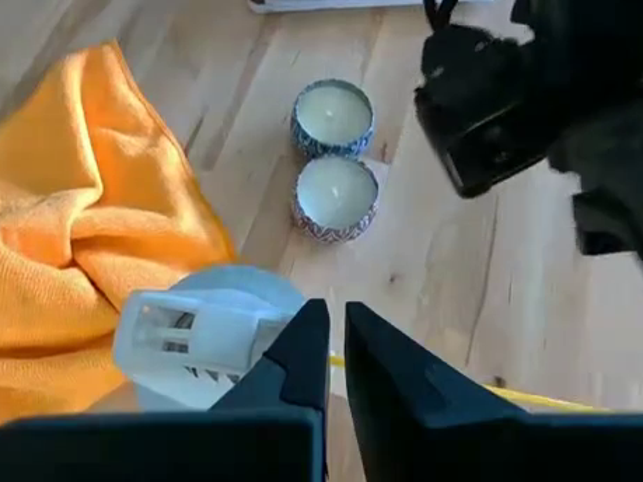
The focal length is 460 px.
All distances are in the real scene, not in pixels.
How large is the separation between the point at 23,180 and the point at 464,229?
0.322 m

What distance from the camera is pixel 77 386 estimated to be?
0.256 metres

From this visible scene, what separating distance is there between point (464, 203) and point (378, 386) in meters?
0.302

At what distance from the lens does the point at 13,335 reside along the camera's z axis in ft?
0.796

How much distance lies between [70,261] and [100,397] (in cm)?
8.5

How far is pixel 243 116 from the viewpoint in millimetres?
359

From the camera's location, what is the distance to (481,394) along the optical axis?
6.4 cm

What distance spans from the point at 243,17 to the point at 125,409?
0.328 metres

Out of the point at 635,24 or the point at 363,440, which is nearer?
the point at 363,440

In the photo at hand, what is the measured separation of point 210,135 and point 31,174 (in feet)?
0.428

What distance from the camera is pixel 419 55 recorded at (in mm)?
393

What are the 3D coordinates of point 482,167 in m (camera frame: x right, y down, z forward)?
(0.070, -0.032, 0.199)

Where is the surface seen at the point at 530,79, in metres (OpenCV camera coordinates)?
(0.079, -0.061, 0.173)

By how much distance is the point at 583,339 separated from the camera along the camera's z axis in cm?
32.7

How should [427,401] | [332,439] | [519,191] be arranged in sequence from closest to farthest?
1. [427,401]
2. [332,439]
3. [519,191]

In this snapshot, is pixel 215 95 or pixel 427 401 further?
pixel 215 95

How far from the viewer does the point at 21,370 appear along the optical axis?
24.7 cm

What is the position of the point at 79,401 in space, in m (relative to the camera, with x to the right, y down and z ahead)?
(-0.145, 0.095, 0.259)

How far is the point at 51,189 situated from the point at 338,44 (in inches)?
10.14

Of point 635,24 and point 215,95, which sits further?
point 215,95

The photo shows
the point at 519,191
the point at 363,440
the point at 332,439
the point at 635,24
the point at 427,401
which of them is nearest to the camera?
the point at 427,401

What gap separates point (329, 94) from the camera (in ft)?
1.101

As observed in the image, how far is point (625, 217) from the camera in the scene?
0.167 m
